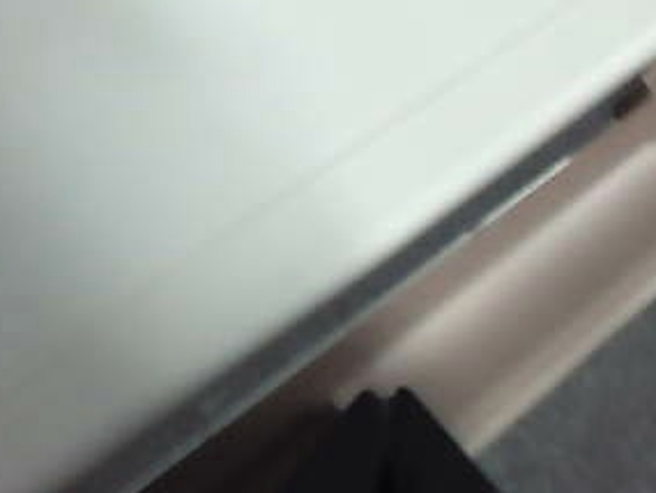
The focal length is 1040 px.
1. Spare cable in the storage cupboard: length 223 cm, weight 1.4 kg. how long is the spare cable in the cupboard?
The spare cable is 223 cm long.
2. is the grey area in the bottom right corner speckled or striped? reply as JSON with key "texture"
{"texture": "speckled"}
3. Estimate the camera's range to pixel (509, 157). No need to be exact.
Roughly 13 centimeters from the viewpoint.
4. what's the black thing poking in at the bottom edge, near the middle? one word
gripper
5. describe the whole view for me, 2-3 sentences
A big pale white surface fills the upper left, with a dark grey strip running diagonally along its lower edge. Below that is a pinkish-beige band, then a grey area in the bottom right corner, with black gripper tips at the bottom. The image is quite blurry.
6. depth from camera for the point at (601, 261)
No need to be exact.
The point at (601, 261) sits about 14 centimeters away.
